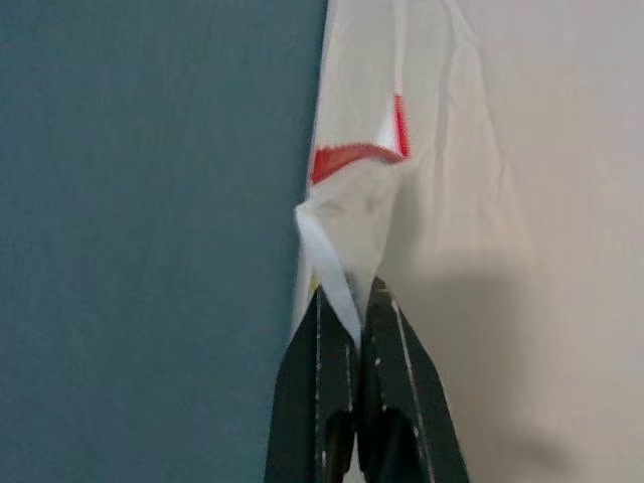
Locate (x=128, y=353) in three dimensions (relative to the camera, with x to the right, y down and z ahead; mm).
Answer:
(-101, 58, 209)

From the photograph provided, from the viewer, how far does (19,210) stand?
7.55 inches

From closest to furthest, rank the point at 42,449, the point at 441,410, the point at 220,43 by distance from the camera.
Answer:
the point at 441,410 < the point at 42,449 < the point at 220,43

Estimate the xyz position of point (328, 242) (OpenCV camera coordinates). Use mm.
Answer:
(1, 0, 86)

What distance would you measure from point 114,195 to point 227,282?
0.080 meters

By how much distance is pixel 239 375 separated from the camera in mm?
245

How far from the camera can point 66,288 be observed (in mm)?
198

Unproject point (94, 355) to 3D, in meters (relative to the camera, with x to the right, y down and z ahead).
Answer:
(-0.113, 0.056, 0.199)

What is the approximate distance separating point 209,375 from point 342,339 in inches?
7.16

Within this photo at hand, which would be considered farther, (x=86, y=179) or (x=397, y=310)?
(x=86, y=179)

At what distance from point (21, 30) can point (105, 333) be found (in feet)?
0.519

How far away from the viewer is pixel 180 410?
220 millimetres

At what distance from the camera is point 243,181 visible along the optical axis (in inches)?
10.88

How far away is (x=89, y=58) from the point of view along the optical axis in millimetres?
225

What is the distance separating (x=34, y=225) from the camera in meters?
0.194

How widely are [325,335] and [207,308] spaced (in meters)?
0.180

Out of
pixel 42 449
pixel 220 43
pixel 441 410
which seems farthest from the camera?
pixel 220 43

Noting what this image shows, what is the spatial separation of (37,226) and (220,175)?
0.106 metres

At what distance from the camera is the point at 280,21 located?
32.7 cm

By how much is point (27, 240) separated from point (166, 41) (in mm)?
148

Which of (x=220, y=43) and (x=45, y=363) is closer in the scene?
(x=45, y=363)

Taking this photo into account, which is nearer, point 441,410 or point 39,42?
point 441,410

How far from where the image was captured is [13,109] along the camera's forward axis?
198mm
